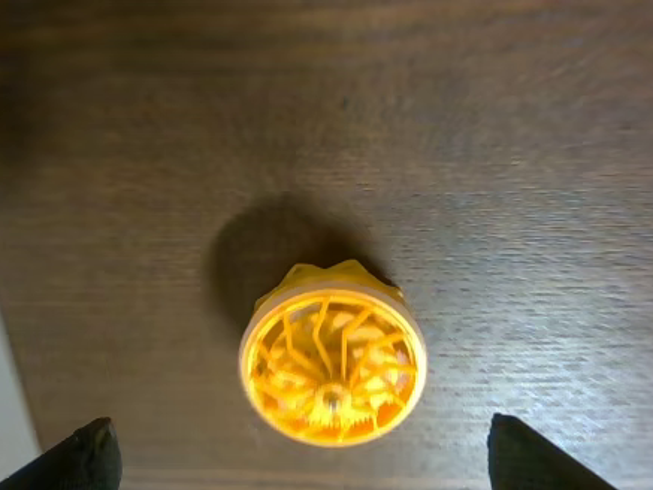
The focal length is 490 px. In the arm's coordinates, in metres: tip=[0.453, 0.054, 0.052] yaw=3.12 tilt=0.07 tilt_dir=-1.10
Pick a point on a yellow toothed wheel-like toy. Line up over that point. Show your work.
Yellow toothed wheel-like toy: pixel (333, 344)
Spot straight below the gripper: (296, 346)
Gap right in the image: about 0.010 m
Gap up in the image: about 0.001 m
Image right, in the arm's axes = (cos(yaw), sin(yaw)) = (cos(3.12), sin(3.12)) = (-1.000, 0.022)
Image up, in the arm's axes = (-sin(yaw), cos(yaw)) = (-0.022, -1.000)
Move = gap right * image right + gap up * image up = 0.010 * (-1.000, 0.022) + 0.001 * (-0.022, -1.000) = (-0.010, -0.001) m
Goal = tip + move = (0.453, 0.054) + (-0.010, -0.001) = (0.443, 0.053) m
Distance to move = sqrt((-0.010)^2 + (-0.001)^2) = 0.010 m
Lined up already (within 0.02 m)? 0.010 < 0.02, so yes
